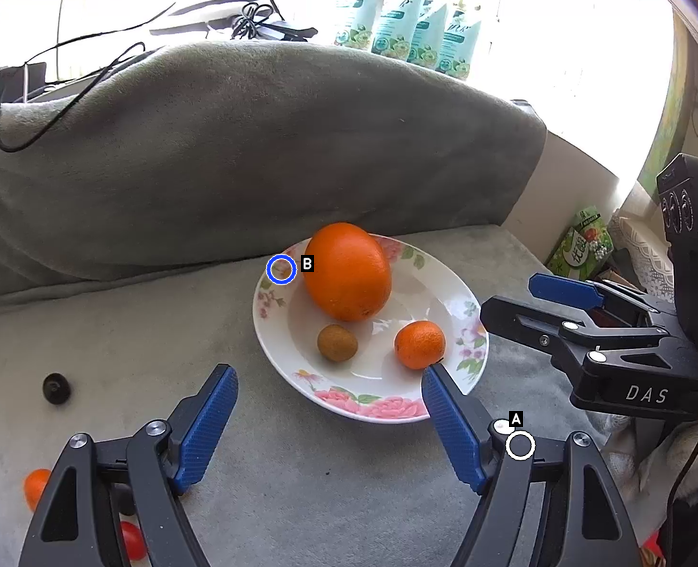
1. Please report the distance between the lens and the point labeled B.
approximately 23.0 centimeters
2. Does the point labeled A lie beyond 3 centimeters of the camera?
yep
